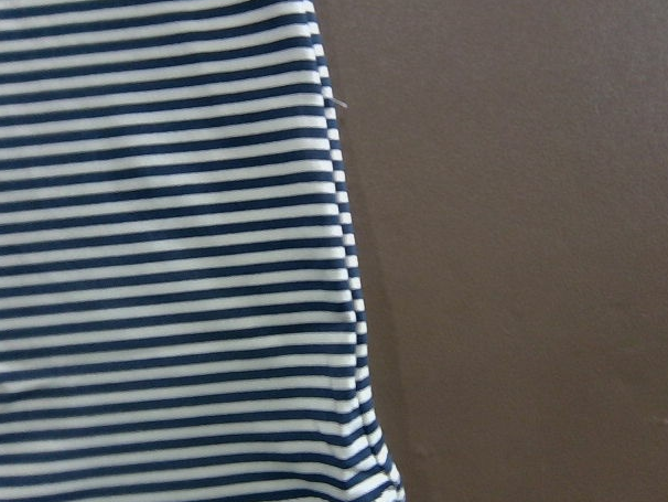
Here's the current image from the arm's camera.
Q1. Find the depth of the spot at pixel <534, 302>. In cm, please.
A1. around 15.7 centimeters

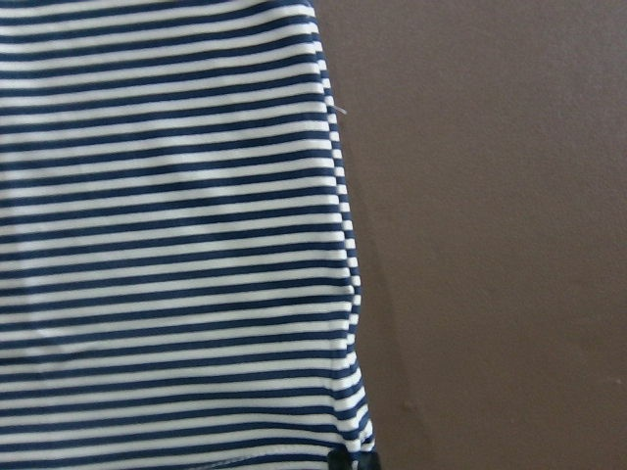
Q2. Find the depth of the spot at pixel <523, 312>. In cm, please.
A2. around 16.4 centimeters

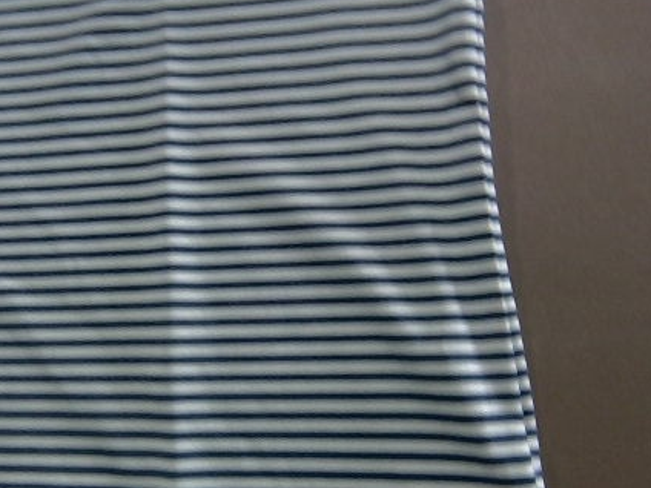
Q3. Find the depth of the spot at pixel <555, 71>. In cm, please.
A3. around 24.9 centimeters

